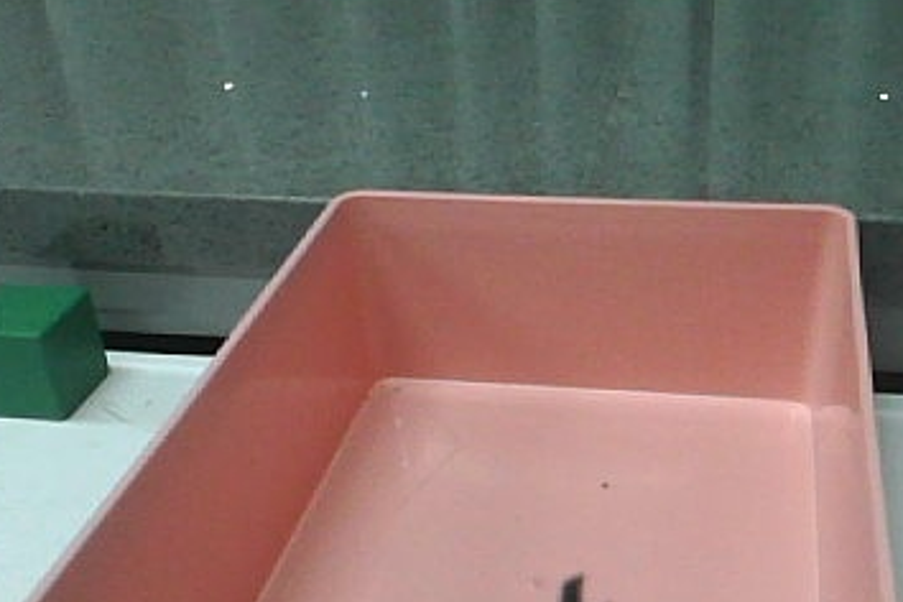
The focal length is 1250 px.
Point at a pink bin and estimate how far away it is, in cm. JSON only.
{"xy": [480, 396], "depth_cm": 61.5}
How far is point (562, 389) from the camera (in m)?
0.619
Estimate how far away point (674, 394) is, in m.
0.610
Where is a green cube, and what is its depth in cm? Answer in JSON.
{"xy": [29, 343], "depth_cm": 59.7}
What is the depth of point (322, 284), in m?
0.553
